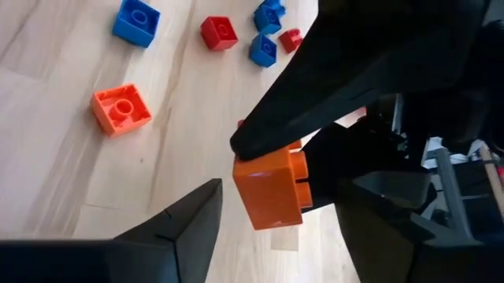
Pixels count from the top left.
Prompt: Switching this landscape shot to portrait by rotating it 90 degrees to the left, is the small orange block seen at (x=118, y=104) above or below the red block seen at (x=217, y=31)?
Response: Below.

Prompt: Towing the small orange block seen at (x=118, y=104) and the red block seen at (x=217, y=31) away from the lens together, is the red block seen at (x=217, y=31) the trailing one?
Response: No.

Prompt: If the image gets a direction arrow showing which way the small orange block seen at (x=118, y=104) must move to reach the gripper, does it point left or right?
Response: Right.

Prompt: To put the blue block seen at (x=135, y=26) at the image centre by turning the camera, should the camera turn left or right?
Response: Left.

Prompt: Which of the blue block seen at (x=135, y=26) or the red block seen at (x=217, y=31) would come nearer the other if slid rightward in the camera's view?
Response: The blue block.

